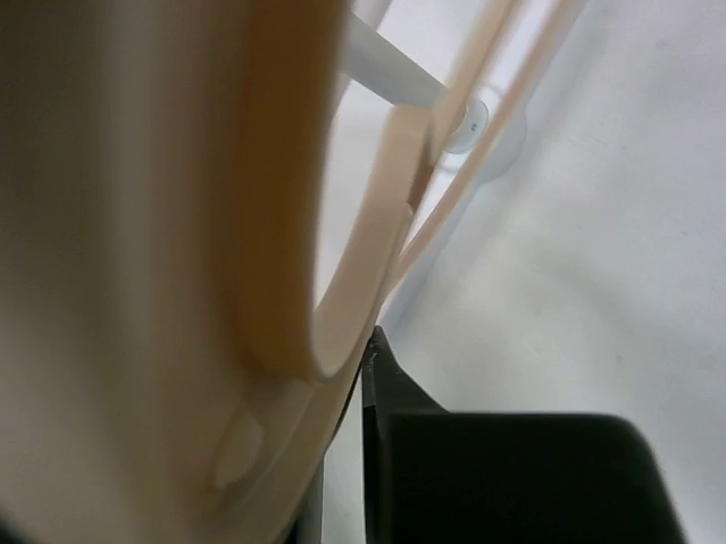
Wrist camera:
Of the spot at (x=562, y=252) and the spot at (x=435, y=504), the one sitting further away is the spot at (x=562, y=252).
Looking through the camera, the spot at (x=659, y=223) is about 216 mm away.
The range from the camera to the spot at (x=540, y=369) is 246 mm.
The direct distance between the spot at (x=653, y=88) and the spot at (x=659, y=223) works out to 72 mm.
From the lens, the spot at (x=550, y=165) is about 262 mm away.
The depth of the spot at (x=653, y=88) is 228 mm.
